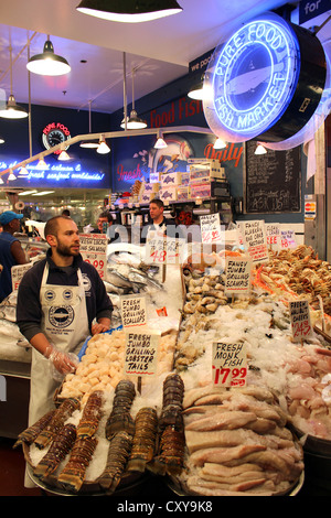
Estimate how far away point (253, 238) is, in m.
3.250
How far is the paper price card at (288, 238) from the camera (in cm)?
469.5
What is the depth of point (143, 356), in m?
1.815
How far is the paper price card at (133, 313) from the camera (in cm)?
218.6
